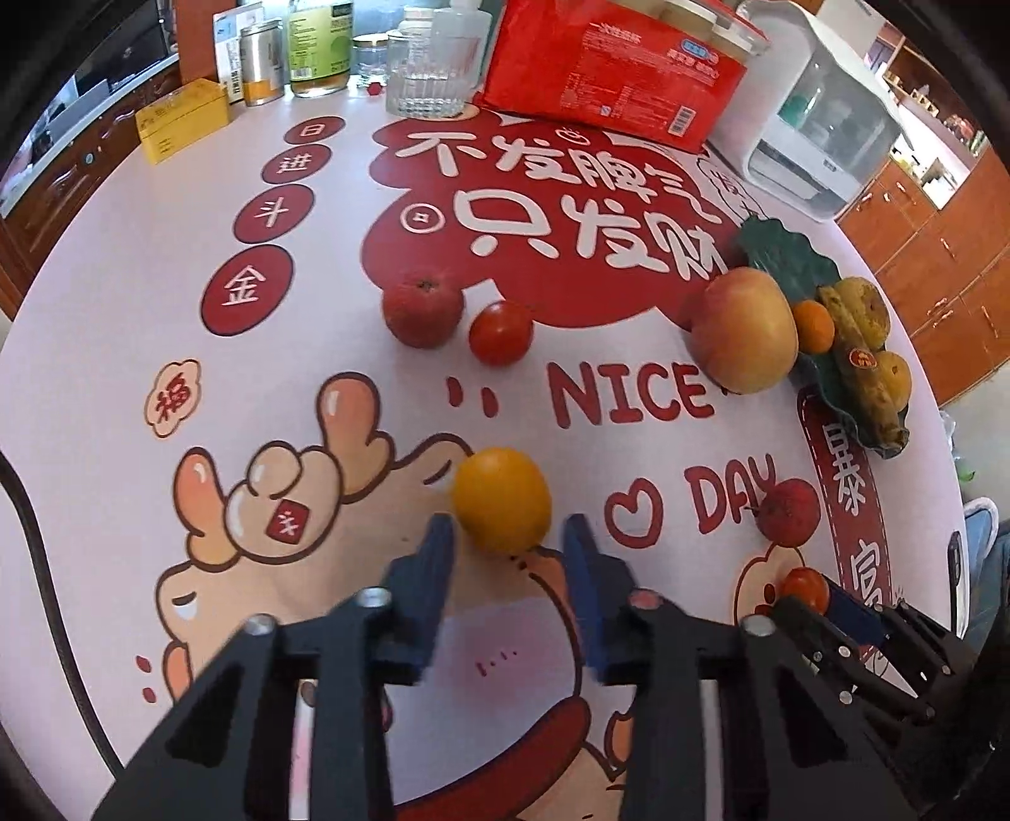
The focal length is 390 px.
Question: Tell me whether the yellow-orange fruit at column 501, row 496 needs to go down or up in the image to reach the small red apple.
Answer: up

Question: is the small red apple less than 2 in across
Answer: yes

Question: Which direction in the image, down or up, should the tomato at column 501, row 332 be moved toward the yellow-orange fruit at column 501, row 496?
Answer: down

Question: Robot gripper fingers open to 0.5 in: is the tomato at column 501, row 332 too wide to fit between them?
Answer: yes

